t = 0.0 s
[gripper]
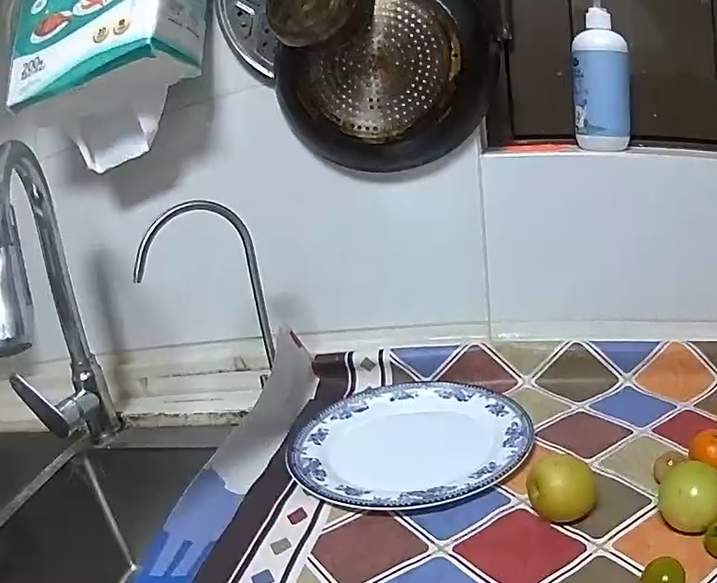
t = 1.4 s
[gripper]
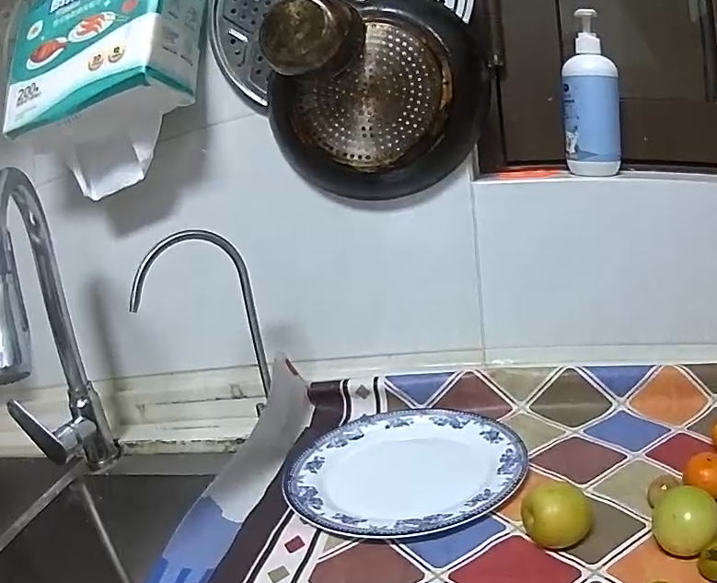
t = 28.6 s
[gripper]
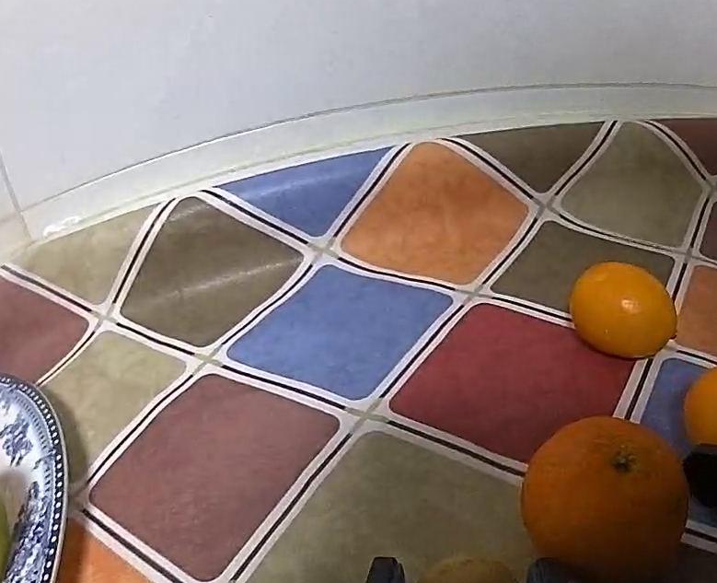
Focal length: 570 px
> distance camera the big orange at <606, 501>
Roughly 104 mm
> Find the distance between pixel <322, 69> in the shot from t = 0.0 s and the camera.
Roughly 540 mm
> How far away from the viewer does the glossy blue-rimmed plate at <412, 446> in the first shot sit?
Roughly 488 mm
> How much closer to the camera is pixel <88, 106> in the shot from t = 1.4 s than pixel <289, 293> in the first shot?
137 mm
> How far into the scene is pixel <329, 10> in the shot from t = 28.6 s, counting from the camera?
Roughly 243 mm
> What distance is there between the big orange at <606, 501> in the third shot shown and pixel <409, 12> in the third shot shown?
Roughly 232 mm
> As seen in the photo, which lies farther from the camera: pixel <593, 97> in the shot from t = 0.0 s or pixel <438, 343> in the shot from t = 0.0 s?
Pixel <438, 343> in the shot from t = 0.0 s
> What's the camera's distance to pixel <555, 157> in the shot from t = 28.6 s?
Roughly 260 mm
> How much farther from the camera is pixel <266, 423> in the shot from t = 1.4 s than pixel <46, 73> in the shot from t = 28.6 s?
323 mm
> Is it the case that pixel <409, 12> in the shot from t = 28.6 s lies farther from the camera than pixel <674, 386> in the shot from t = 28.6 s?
Yes
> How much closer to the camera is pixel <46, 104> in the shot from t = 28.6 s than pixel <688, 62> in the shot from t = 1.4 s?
321 mm
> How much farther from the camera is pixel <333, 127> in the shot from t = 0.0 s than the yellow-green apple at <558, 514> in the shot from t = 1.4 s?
220 mm
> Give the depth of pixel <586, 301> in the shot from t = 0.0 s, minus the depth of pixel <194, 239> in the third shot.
328 mm
